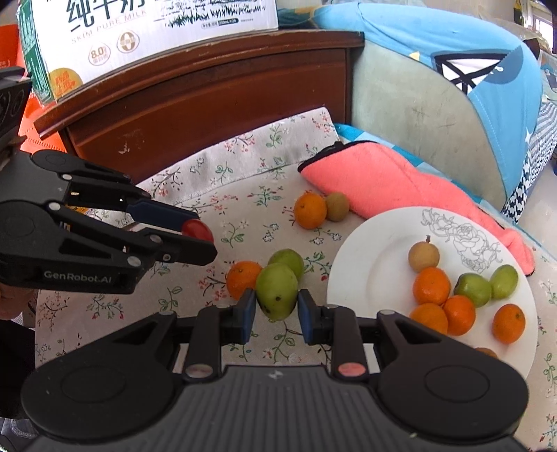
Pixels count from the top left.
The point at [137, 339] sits 3 inches from the camera.
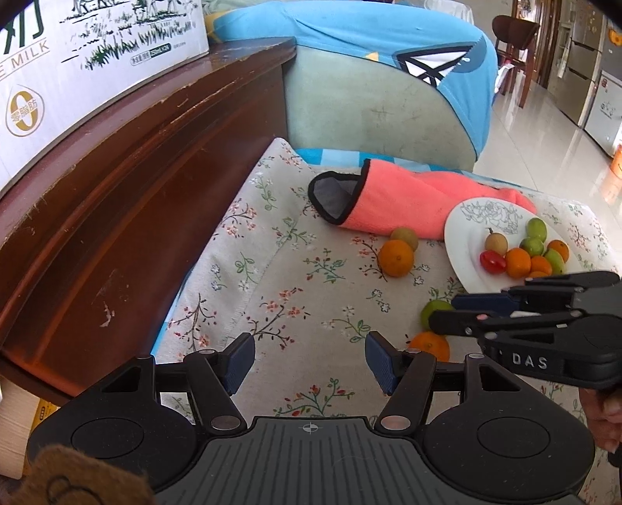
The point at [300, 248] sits 12 inches from the camera.
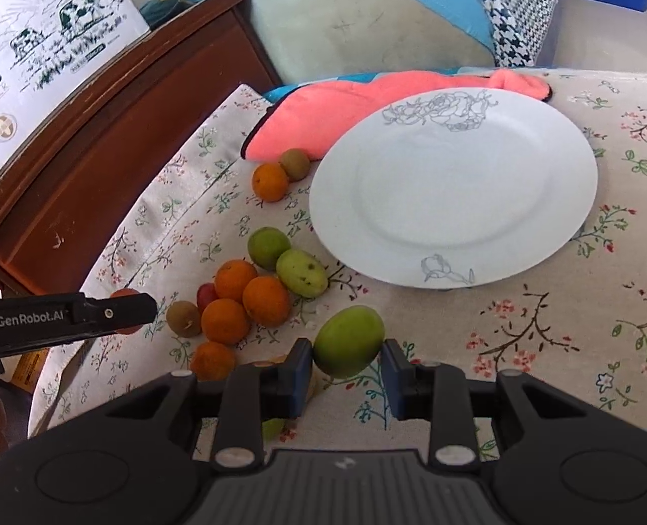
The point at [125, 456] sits 2 inches from the camera.
